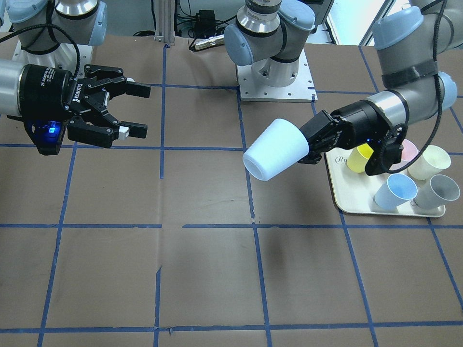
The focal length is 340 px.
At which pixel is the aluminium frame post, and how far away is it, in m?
(164, 9), 1.092 m
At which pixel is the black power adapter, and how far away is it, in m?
(204, 22), 2.264 m
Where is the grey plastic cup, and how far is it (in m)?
(441, 190), 0.890 m
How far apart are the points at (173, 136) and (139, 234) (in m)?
0.32
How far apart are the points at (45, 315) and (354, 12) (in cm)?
293.3
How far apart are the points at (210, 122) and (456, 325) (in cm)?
78.7
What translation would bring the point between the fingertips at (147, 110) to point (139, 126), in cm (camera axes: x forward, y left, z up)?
-3.9, 0.7, -2.9
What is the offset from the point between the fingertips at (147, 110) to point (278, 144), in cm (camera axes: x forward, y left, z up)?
1.7, -20.1, -4.9
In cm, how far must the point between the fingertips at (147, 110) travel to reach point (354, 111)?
34.7
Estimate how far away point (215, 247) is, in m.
0.83
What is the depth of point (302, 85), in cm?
109.7
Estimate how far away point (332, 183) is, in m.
0.93
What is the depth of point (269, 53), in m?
0.95
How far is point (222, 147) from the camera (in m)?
0.98
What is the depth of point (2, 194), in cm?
87.3
